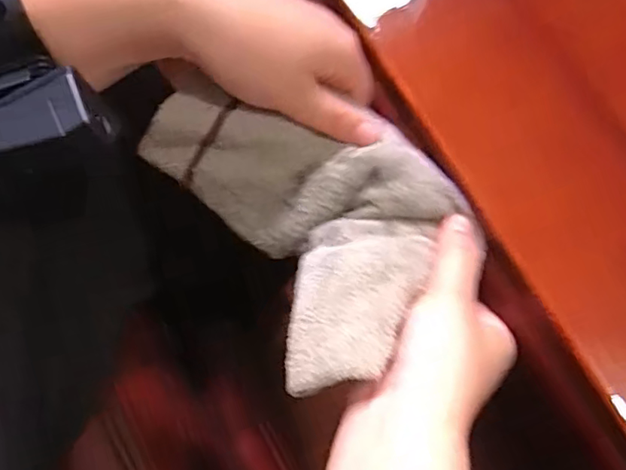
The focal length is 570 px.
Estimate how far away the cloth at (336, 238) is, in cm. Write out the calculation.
Edge pixels: (183, 92), (363, 381)
Real size ≈ 16.7 cm
Apparent size = √((363 - 183)² + (381 - 92)²) = 340 px
Depth = focal length × real size / apparent size = 570 × 16.7 / 340 = 28.0 cm
